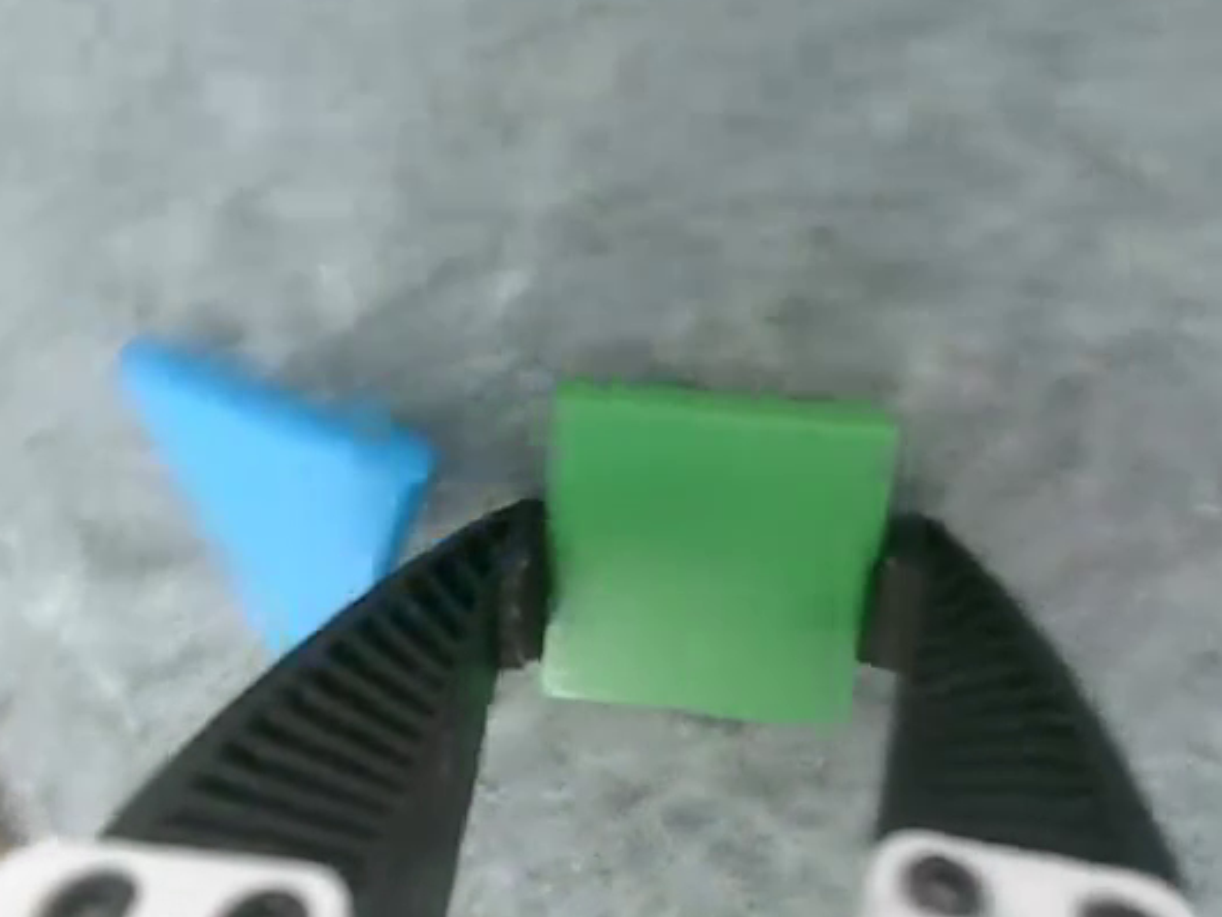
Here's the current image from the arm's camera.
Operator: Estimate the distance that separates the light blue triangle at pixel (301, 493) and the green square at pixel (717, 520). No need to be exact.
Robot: 5cm
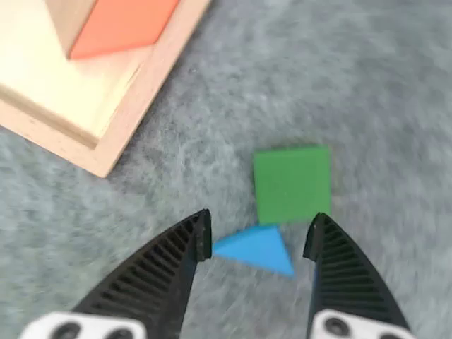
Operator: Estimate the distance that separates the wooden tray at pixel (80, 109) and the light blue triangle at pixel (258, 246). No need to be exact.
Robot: 11cm
